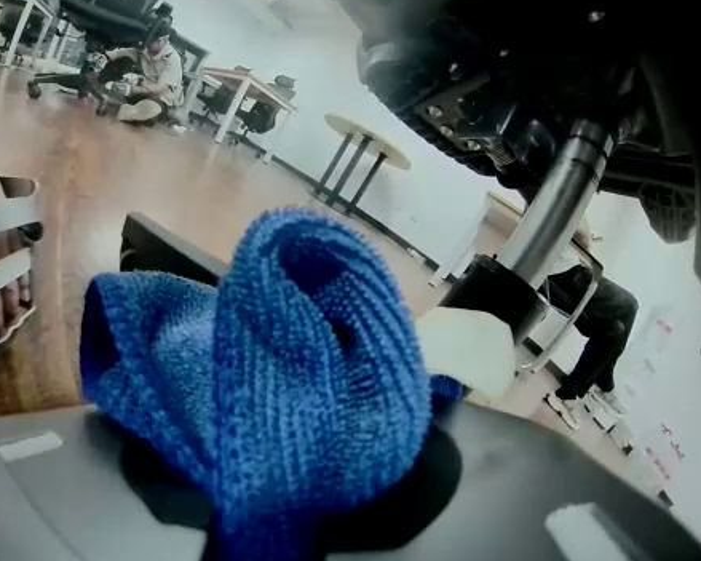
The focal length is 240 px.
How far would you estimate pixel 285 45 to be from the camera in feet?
8.247

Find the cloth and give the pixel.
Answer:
(281,346)

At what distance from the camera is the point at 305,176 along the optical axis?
2630 millimetres

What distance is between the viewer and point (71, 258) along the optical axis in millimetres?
184

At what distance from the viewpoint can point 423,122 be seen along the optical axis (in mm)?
250

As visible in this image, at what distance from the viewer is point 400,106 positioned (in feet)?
0.777

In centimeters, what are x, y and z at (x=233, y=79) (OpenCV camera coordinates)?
(-109.3, -204.6, 174.1)

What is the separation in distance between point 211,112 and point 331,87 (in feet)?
5.298

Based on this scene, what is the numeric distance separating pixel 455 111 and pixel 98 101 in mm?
1824

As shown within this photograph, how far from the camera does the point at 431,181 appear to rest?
2.357 meters

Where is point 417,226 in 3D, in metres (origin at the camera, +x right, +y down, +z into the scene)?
(0.693, -0.539, 2.436)

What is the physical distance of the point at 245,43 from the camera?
8.320 feet

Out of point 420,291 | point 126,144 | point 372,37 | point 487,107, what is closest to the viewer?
point 487,107

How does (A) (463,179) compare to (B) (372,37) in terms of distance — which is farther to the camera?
(A) (463,179)

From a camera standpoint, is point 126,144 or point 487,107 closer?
point 487,107

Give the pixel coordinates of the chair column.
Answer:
[570, 192]

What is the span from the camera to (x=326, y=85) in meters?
2.460

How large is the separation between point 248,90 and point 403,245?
233.8 centimetres

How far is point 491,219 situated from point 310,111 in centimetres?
238.5
